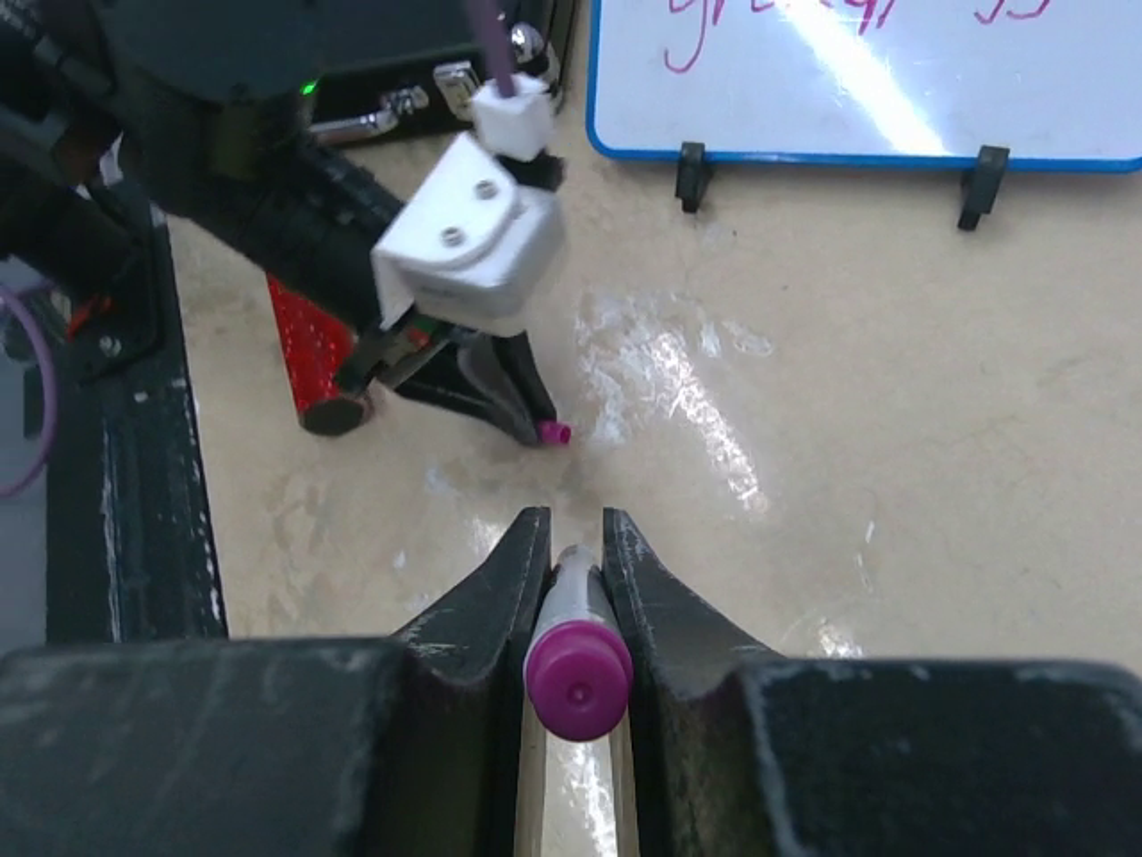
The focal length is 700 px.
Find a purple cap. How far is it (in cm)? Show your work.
Pixel: (580, 670)
Edge pixels: (579, 620), (579, 740)
Apparent span = 740 - 620 = 120 px
Actual span ~ 1.3 cm
Distance from the camera = focal length * actual span / apparent span = 700 * 1.3 / 120 = 7.6 cm
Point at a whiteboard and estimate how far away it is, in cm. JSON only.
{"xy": [803, 81], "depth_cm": 37.2}
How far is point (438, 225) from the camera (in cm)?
20.8
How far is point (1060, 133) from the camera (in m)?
0.33
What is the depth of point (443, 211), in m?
0.21
